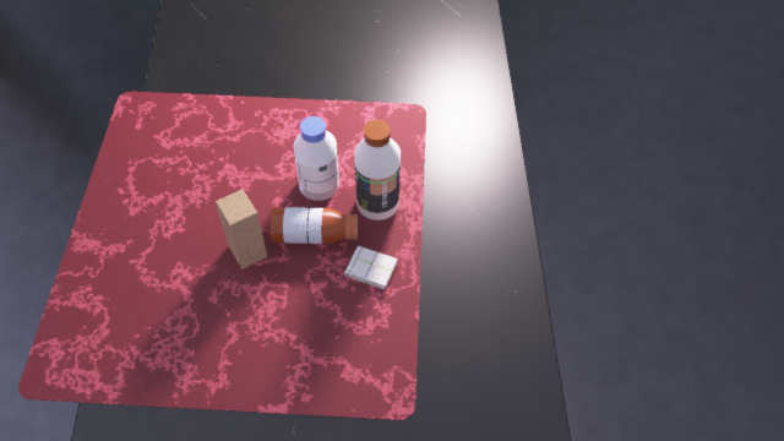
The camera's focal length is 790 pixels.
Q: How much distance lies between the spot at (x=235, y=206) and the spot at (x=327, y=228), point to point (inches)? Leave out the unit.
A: 4
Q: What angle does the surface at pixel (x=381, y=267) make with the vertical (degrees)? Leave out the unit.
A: 90
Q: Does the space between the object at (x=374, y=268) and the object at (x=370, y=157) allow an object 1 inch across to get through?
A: Yes.
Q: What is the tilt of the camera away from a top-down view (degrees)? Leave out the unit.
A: 35
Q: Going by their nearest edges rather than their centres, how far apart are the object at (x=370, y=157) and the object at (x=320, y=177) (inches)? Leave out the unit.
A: 1
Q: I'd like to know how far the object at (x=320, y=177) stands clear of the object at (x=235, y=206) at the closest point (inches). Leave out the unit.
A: 3
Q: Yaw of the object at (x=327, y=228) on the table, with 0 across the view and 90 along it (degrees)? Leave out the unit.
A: 1
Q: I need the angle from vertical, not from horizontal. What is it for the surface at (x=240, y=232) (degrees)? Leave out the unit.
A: 0
